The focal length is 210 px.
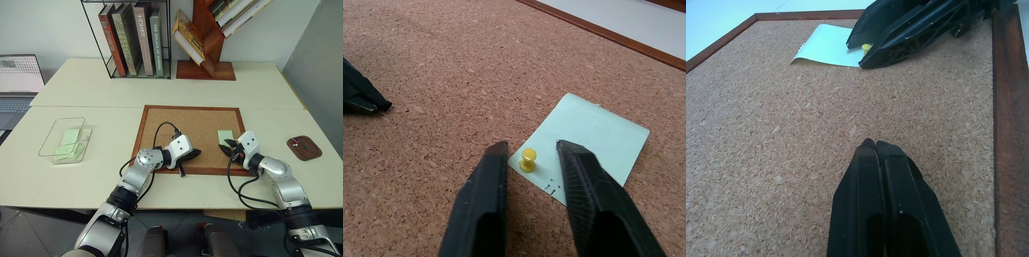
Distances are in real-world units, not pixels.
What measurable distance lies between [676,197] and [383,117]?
15.5 cm

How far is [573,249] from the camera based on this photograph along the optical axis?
8.0cm

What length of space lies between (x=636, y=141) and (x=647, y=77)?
82 mm

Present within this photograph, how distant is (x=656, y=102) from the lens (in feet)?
0.485

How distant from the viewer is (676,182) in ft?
0.344

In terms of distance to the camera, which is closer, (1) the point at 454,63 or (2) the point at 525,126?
(2) the point at 525,126

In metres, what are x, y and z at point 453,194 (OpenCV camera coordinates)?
(-0.025, 0.028, 0.090)

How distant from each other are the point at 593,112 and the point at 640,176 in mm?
44

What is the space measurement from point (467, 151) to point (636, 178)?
0.086 metres

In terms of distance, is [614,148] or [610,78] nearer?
[614,148]

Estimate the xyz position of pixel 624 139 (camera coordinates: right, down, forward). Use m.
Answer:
(0.064, 0.006, 0.117)

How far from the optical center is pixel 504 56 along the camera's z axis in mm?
166

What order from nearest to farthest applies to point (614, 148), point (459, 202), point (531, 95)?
point (459, 202), point (614, 148), point (531, 95)

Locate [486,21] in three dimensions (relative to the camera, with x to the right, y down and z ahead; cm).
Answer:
(-2.4, -10.7, 20.7)

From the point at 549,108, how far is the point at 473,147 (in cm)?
5.5

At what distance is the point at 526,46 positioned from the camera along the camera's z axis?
0.595ft

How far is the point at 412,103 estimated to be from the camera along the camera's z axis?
0.405 feet

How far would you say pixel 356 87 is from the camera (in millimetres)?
106

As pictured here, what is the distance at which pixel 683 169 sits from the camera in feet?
0.363

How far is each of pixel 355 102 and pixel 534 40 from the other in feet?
0.481

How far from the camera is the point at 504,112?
4.96 inches

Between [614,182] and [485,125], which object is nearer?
[614,182]

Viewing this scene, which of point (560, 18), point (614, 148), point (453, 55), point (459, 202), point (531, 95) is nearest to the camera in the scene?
point (459, 202)
